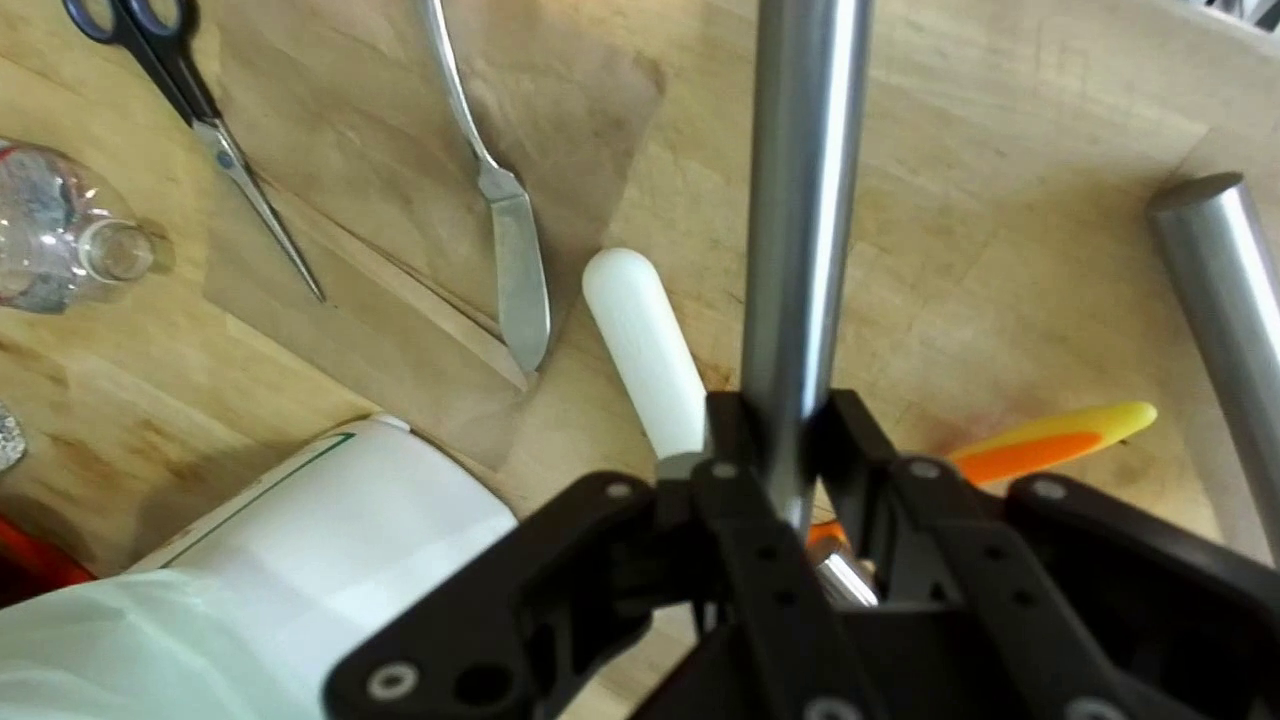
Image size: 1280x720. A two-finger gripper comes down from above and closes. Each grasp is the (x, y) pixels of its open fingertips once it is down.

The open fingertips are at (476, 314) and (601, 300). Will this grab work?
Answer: Yes

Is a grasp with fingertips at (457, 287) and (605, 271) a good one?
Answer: No

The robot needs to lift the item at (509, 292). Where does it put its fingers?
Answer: [[492, 286], [568, 283]]

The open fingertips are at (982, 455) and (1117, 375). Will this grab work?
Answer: No

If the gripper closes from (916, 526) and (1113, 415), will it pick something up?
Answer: No

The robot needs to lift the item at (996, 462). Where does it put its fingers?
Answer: [[993, 367], [1096, 466]]

